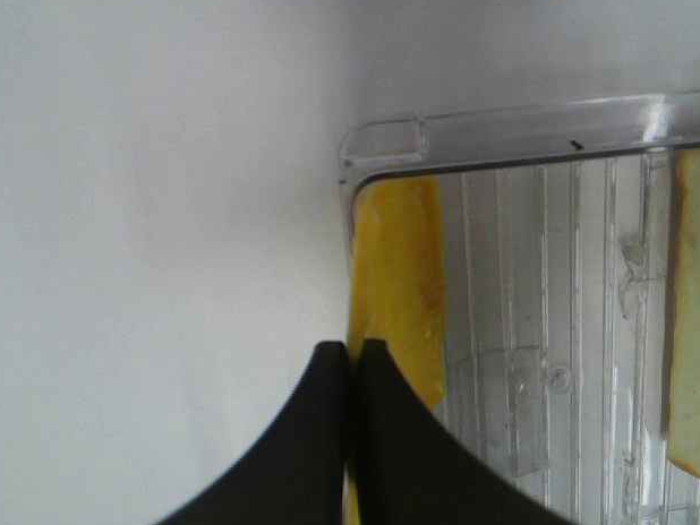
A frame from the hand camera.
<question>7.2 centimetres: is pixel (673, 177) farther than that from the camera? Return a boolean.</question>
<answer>true</answer>
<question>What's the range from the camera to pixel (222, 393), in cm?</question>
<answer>roughly 20.3 centimetres</answer>
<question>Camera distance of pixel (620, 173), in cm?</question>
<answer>roughly 18.0 centimetres</answer>
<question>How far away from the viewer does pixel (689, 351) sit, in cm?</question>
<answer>roughly 18.4 centimetres</answer>
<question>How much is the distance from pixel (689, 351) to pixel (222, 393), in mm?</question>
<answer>roughly 157 millimetres</answer>
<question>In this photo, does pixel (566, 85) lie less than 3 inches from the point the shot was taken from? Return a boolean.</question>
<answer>false</answer>
